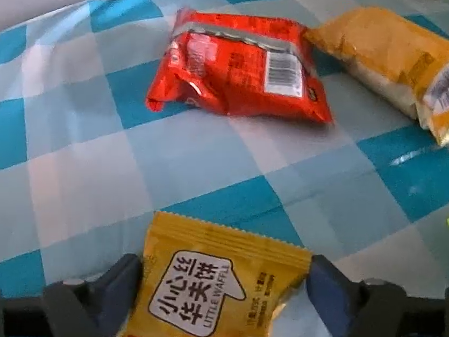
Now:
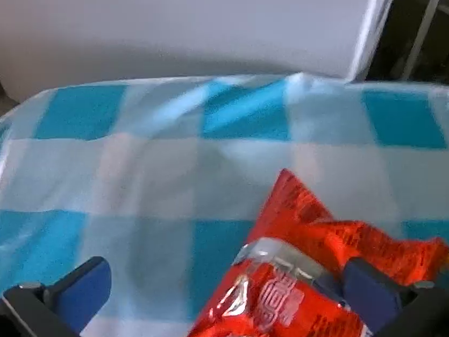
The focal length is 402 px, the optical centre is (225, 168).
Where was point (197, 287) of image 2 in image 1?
[125, 106]
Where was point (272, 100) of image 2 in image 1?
out of view
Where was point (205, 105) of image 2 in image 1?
[91, 15]
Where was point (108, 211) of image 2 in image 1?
[41, 88]
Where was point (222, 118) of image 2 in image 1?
[107, 16]
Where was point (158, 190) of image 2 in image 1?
[75, 66]
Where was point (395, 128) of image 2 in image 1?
out of view
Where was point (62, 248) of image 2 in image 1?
[11, 123]
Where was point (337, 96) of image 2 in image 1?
out of view
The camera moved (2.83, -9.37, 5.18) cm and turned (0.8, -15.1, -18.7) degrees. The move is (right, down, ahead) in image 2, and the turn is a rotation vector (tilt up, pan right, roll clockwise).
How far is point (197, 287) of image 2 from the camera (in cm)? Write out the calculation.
Same point in image 1: (125, 106)
Lens distortion: small
Corrected for the turn = (125, 106) rotated by (-0.8, 15.1, 18.7) degrees = (255, 102)
Parallax in y = 102 - 287 = -185 px
Pixels from centre = 102 - 168 = -66 px
Depth = (focal length * move down - pixels from centre * move ahead) / parallax = (402 * (-9.37) - (-66) * 5.18) / (-185) = (-3766.74 - (-341.88)) / (-185) = -3424.86 / (-185) = 18.5 cm
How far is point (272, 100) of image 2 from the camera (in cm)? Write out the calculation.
Same point in image 1: out of view, so can't triangulate
Estimated depth ≈ 25.9 cm
